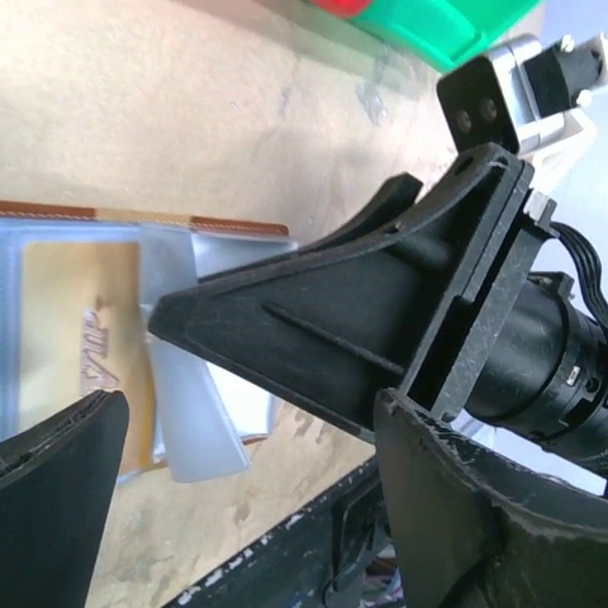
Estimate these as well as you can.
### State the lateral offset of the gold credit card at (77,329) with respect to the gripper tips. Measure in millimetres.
left 55 mm

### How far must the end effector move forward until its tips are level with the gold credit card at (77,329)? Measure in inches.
1.2 in

